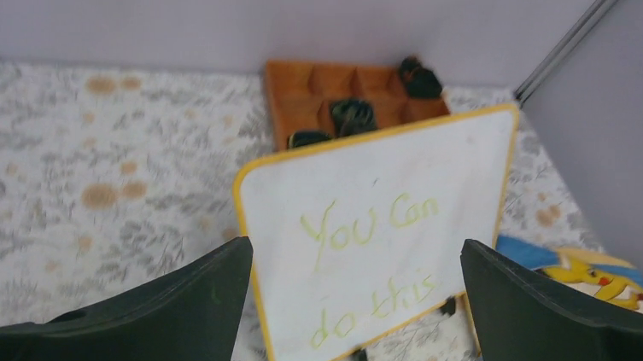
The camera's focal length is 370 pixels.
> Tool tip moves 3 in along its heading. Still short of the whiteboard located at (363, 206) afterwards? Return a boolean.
true
